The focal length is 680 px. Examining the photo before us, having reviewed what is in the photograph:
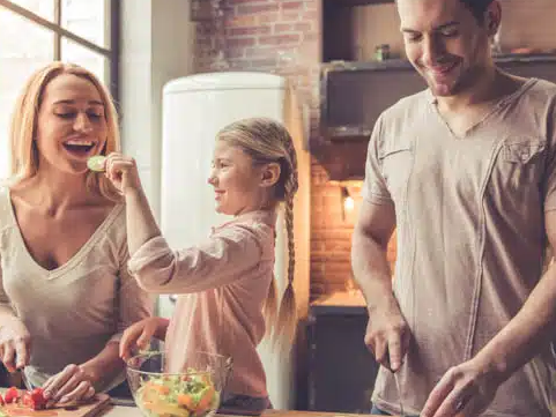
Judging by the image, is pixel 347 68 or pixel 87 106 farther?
pixel 347 68

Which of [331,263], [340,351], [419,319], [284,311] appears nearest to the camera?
[419,319]

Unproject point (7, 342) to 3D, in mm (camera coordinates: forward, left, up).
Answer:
(1424, 566, -280)

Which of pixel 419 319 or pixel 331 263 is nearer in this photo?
pixel 419 319

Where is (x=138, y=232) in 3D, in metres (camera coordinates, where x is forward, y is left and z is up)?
(1.32, 0.27, -0.05)

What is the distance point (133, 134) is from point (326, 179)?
1146 millimetres

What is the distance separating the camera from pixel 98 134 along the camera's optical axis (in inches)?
62.9

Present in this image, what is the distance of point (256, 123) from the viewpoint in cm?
159

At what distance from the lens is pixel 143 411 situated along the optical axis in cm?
119

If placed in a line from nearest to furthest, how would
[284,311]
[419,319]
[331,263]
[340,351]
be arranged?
[419,319] < [284,311] < [340,351] < [331,263]

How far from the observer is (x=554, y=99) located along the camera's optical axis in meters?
1.32

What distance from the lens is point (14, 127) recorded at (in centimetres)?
166

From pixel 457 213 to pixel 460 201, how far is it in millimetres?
25

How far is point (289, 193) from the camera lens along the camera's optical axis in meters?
1.63

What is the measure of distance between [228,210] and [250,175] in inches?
3.9

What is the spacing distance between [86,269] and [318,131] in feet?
8.36

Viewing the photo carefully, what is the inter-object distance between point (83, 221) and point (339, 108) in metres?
2.18

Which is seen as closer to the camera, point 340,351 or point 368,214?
point 368,214

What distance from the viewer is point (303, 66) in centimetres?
409

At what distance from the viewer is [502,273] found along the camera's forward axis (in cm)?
133

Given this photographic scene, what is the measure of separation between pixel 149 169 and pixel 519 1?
2259 millimetres

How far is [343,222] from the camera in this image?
13.2ft

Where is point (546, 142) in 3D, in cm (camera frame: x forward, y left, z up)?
(130, -51, 12)
